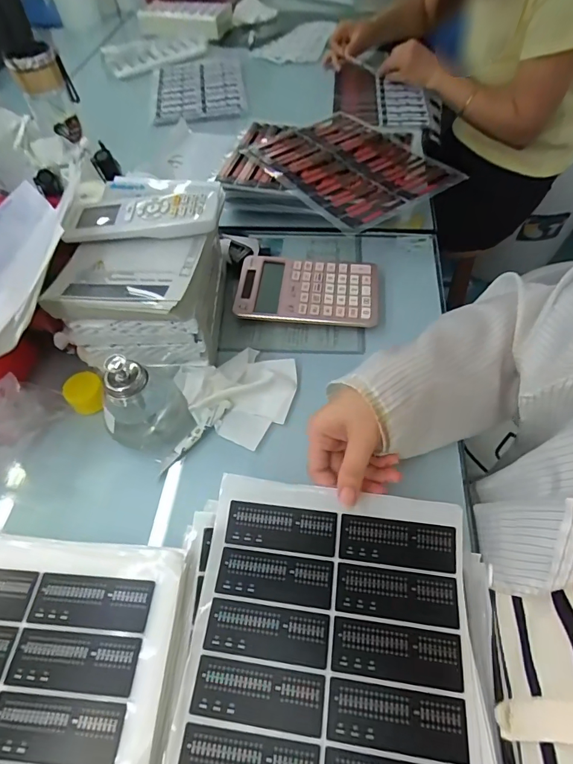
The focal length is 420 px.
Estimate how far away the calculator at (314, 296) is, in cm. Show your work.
Endpoints: (237, 286), (379, 297)
Actual span: about 18.2 cm
Span in pixels = sqrt((379 - 237)^2 + (297 - 286)^2) = 142 px
Depth = focal length * actual span / span in pixels = 420 * 18.2 / 142 = 53.8 cm
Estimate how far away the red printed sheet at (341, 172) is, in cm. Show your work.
Endpoints: (246, 152), (464, 179)
Actual span: about 31.7 cm
Span in pixels = sqrt((464 - 246)^2 + (179 - 152)^2) = 220 px
Depth = focal length * actual span / span in pixels = 420 * 31.7 / 220 = 60.5 cm
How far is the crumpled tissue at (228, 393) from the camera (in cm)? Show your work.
Endpoints: (174, 379), (297, 379)
Actual span: about 13.4 cm
Span in pixels = 297 - 174 = 123 px
Depth = focal length * actual span / span in pixels = 420 * 13.4 / 123 = 45.8 cm
